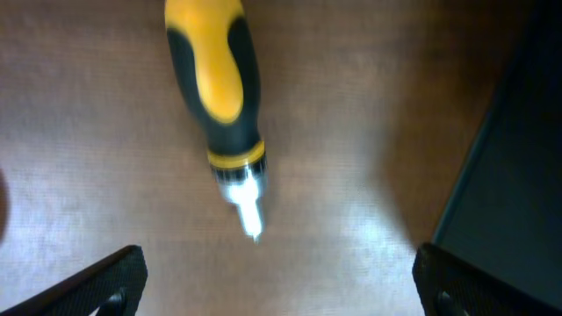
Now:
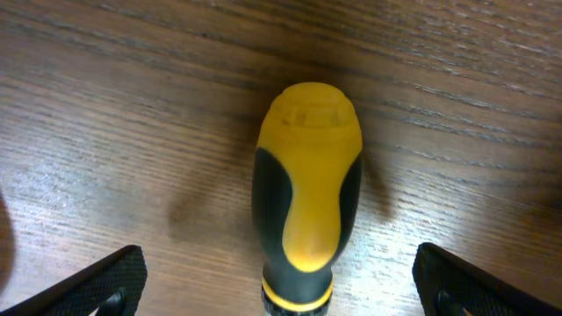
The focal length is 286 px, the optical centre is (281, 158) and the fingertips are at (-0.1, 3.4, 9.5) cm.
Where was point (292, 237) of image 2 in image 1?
[204, 88]
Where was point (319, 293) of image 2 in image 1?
[249, 143]
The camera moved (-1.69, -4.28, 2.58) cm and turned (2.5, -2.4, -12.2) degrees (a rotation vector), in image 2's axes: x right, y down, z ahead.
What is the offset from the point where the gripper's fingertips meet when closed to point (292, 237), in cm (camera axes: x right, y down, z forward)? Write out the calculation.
In image 1: (204, 88)
Lens distortion: small
With the camera's turn undone = (204, 88) rotated by (-2.5, 2.4, 12.2) degrees = (232, 89)
Disparity in y = 89 - 237 = -148 px
Pixels from centre = 89 - 158 = -69 px
Depth = (focal length × move down - pixels from centre × move ahead) / disparity = (286 × (-4.28) - (-69) × 2.58) / (-148) = (-1224.08 - (-178.02)) / (-148) = -1046.06 / (-148) = 7.1 cm
Right of the camera = (x - centre x) × depth / focal length = (292 - 281) × 7.1 / 286 = 0.3 cm
Down from the camera = (y - centre y) × depth / focal length = (237 - 158) × 7.1 / 286 = 2.0 cm
Offset = (right, down, depth) - fingertips = (0.3, 2.0, 7.1) - (-0.1, 3.4, 9.5) = (0.4, -1.4, -2.4) cm
Between the fingers? no
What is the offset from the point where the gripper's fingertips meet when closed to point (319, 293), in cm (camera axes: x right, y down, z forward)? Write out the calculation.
In image 1: (249, 143)
Lens distortion: small
With the camera's turn undone = (249, 143) rotated by (-2.5, 2.4, 12.2) degrees = (264, 150)
Disparity in y = 150 - 293 = -143 px
Pixels from centre = 150 - 158 = -8 px
Depth = (focal length × move down - pixels from centre × move ahead) / disparity = (286 × (-4.28) - (-8) × 2.58) / (-143) = (-1224.08 - (-20.64)) / (-143) = -1203.44 / (-143) = 8.4 cm
Right of the camera = (x - centre x) × depth / focal length = (319 - 281) × 8.4 / 286 = 1.1 cm
Down from the camera = (y - centre y) × depth / focal length = (293 - 158) × 8.4 / 286 = 4.0 cm
Offset = (right, down, depth) - fingertips = (1.1, 4.0, 8.4) - (-0.1, 3.4, 9.5) = (1.2, 0.6, -1.1) cm
Between the fingers? yes
